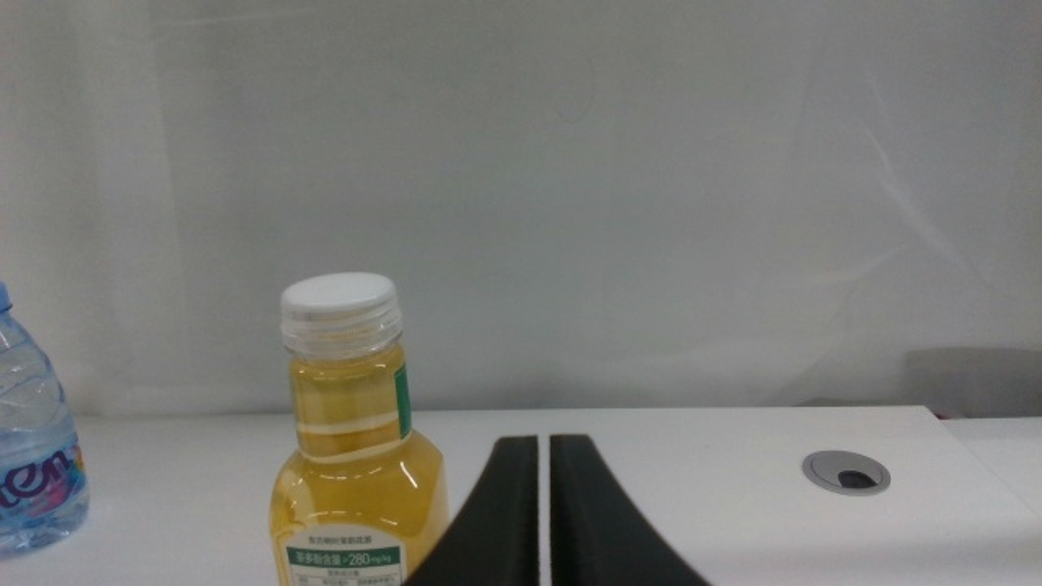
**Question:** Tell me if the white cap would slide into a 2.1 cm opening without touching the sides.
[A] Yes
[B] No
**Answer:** B

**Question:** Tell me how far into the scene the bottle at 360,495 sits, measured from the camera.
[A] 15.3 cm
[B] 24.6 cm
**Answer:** B

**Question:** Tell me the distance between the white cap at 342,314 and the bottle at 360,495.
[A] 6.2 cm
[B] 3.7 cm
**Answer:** A

